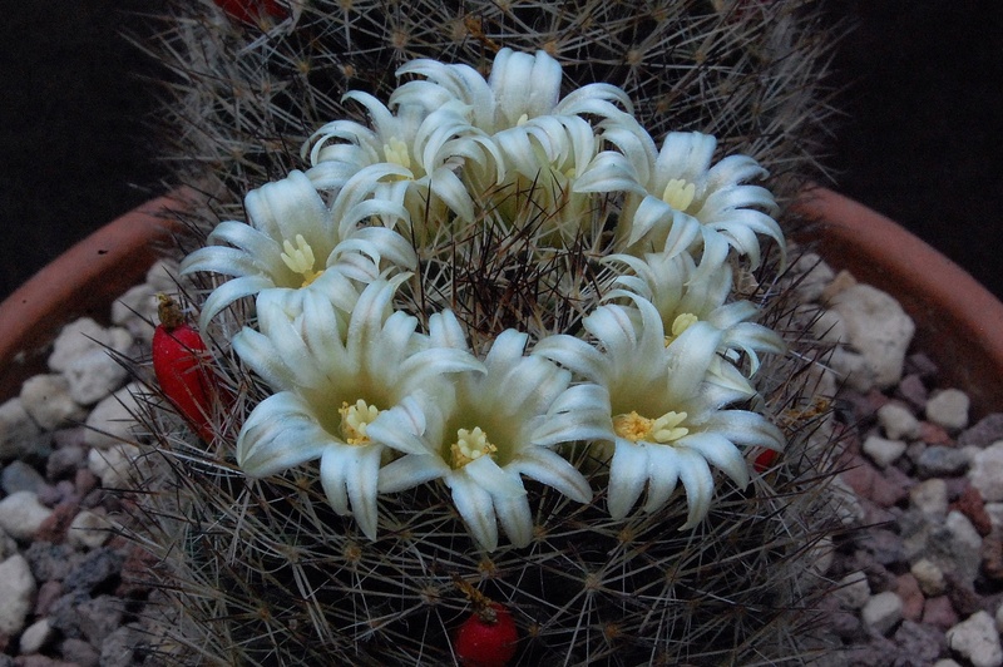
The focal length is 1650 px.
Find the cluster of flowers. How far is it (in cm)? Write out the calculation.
Pixel: (508, 380)
Edge pixels: (187, 270), (754, 310)
Apparent size = √((754 - 187)² + (310 - 270)²) = 568 px
True size ≈ 5.1 cm
Depth = focal length × true size / apparent size = 1650 × 5.1 / 568 = 14.8 cm
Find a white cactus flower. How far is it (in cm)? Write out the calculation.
Pixel: (341, 391)
Edge pixels: (286, 469), (399, 276)
Apparent size = √((399 - 286)² + (469 - 276)²) = 224 px
True size ≈ 1.9 cm
Depth = focal length × true size / apparent size = 1650 × 1.9 / 224 = 14.0 cm
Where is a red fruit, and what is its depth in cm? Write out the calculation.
Pixel: (183, 367)
Edge pixels: (161, 295), (207, 441)
Apparent size = √((207 - 161)² + (441 - 295)²) = 153 px
True size ≈ 1.5 cm
Depth = focal length × true size / apparent size = 1650 × 1.5 / 153 = 16.2 cm
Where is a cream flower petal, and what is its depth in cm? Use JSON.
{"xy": [352, 483], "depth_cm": 13.4}
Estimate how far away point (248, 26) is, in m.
0.196
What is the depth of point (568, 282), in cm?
15.5
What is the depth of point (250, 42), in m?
0.196
